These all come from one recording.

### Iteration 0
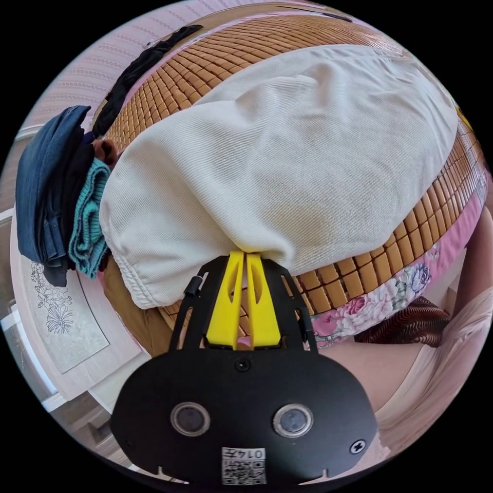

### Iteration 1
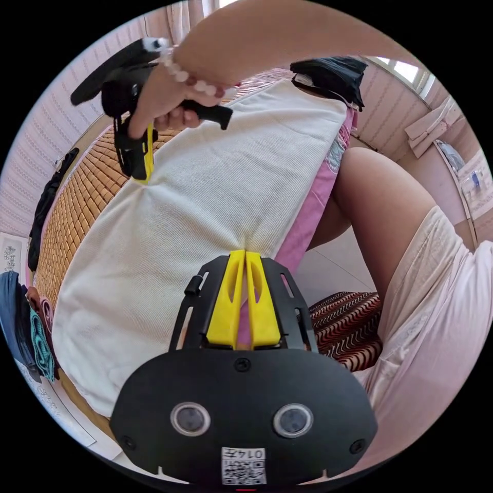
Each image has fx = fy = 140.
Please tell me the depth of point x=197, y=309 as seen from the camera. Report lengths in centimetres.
About 7.2 cm.
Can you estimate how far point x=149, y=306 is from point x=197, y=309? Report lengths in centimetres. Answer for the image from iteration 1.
About 12.6 cm.
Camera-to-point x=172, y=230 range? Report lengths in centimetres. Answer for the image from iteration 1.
I'd say 17.0 cm.
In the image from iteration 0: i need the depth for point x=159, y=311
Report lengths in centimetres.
The camera is 27.6 cm from point x=159, y=311.
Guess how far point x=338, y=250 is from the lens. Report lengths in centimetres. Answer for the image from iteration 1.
Around 72.4 cm.
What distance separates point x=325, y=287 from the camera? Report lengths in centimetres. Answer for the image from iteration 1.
About 66.7 cm.
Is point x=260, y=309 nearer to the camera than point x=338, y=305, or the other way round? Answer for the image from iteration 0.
The closer one is point x=260, y=309.
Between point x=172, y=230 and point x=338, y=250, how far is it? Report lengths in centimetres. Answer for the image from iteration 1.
~82.1 cm
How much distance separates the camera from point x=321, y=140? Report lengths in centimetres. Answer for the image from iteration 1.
Its depth is about 22.7 cm.
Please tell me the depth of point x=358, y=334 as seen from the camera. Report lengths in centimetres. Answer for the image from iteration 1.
The depth is 23.5 cm.
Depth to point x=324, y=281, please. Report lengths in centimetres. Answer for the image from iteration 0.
That's 16.5 cm.
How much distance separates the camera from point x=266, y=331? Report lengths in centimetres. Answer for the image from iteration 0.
Its depth is about 6.5 cm.
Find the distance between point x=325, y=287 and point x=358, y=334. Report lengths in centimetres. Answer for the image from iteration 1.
Somewhere around 45.6 cm.
